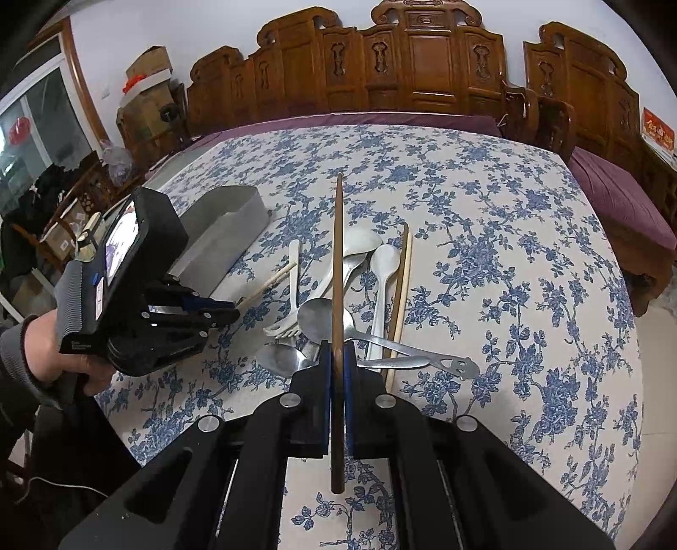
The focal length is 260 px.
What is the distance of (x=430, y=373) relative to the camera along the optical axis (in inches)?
7.69

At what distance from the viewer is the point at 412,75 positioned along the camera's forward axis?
2.894 feet

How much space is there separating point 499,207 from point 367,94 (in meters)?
1.110

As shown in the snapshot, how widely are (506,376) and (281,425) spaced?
0.196 m

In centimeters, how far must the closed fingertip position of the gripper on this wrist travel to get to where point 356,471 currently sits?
10.6

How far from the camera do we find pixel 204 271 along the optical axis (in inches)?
11.07

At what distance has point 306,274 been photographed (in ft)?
0.951

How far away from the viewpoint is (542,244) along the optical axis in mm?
253

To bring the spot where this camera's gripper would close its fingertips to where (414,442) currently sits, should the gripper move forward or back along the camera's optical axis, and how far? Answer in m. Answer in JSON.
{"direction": "back", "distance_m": 0.068}

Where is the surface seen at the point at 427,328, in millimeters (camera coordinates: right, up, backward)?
(81, -39, -221)

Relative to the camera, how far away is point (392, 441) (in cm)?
6.6

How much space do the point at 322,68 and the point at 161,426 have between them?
1.535 metres

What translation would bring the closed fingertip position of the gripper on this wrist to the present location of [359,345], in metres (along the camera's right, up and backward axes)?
(0.019, -0.016, -0.095)

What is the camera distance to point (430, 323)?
22.4 centimetres

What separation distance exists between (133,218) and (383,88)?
1300 millimetres

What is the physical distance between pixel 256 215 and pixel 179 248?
222mm

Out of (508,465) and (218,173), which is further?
(218,173)

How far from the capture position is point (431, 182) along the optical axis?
0.368 meters

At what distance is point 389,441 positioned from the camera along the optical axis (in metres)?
0.067

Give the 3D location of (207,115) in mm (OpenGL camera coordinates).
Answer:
(-957, 1263, -1454)

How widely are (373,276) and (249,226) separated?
0.596 ft

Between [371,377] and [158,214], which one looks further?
[158,214]

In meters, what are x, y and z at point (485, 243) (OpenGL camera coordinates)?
(0.175, 0.049, -0.271)

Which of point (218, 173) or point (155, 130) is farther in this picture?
point (155, 130)

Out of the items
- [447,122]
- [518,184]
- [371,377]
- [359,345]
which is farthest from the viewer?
[447,122]

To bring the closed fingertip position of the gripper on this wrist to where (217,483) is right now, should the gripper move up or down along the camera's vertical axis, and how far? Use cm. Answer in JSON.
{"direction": "down", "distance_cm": 1.8}

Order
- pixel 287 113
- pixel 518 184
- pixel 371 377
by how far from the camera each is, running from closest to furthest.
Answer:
pixel 371 377, pixel 518 184, pixel 287 113
